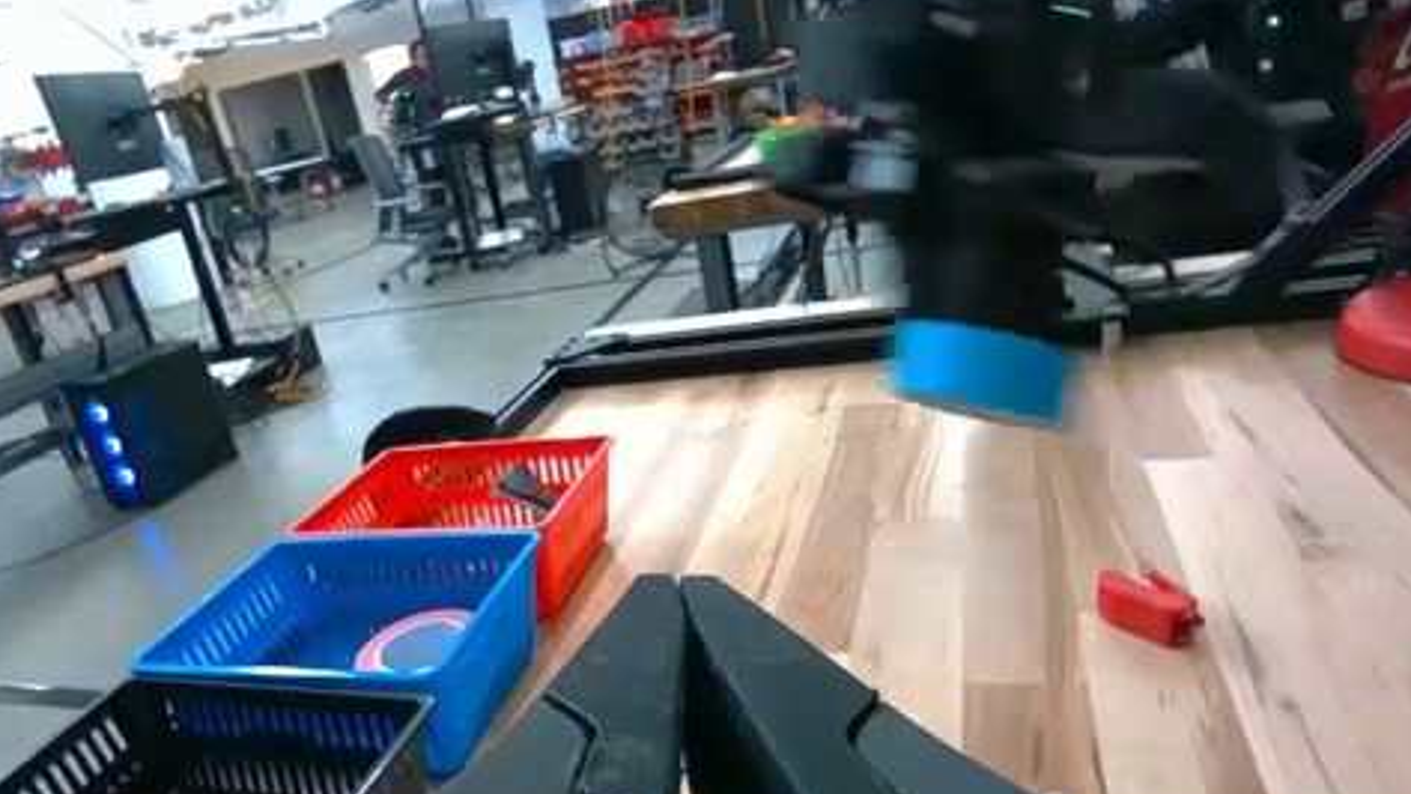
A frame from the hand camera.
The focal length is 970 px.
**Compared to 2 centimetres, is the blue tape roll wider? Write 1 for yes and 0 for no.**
1

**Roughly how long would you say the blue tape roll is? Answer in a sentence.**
The estimated length of the blue tape roll is 6 centimetres.

